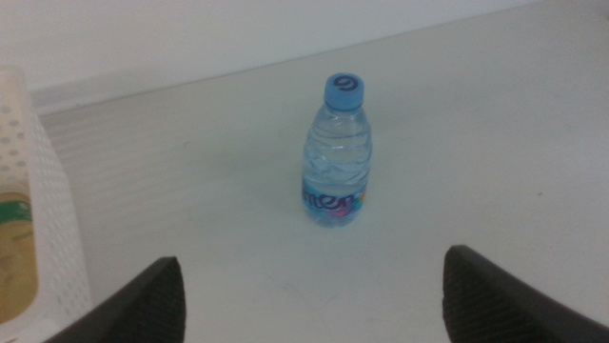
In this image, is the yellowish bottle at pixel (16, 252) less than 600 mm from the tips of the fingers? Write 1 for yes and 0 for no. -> 1
